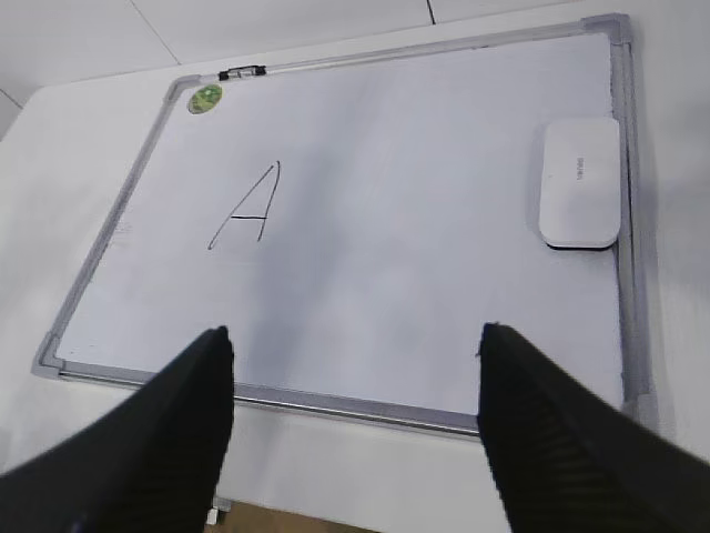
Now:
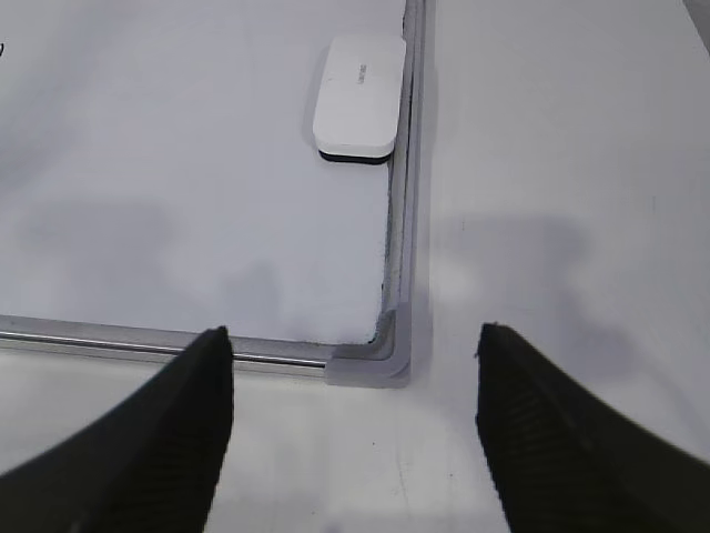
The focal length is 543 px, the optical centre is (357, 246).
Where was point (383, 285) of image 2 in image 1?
[622, 375]
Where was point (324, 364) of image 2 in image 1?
hidden
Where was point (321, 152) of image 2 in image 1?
[547, 244]
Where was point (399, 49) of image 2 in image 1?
[613, 133]
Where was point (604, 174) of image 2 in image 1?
out of view
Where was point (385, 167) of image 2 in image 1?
[610, 253]
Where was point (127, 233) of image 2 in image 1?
[402, 327]
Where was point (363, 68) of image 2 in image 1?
[580, 161]
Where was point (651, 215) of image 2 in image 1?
out of view
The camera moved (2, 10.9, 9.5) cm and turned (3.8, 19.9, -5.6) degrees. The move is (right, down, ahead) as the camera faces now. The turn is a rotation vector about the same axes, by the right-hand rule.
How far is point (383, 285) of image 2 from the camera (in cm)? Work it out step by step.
In image 1: (622, 375)
Lens distortion: small
With the camera's turn undone = (622, 375) rotated by (-3.8, -19.9, 5.6) degrees = (404, 415)
Disparity in y = 415 - 285 = 130 px
Pixels from centre = 415 - 246 = 169 px
Depth = (focal length * move down - pixels from centre * move ahead) / disparity = (543 * 10.9 - 169 * 9.5) / 130 = (5918.7 - 1605.5) / 130 = 4313.2 / 130 = 33.2 cm
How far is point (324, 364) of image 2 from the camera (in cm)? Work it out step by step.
In image 1: hidden, so can't triangulate
Estimated depth ~ 29.9 cm
